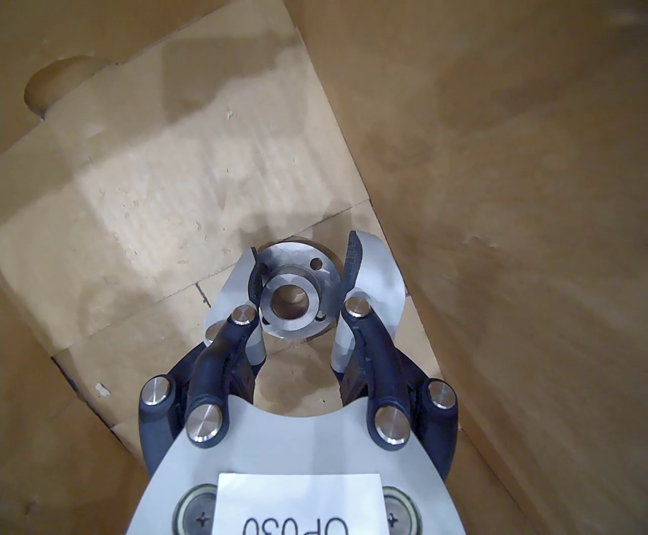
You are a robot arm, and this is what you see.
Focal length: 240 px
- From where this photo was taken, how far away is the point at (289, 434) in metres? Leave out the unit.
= 0.056
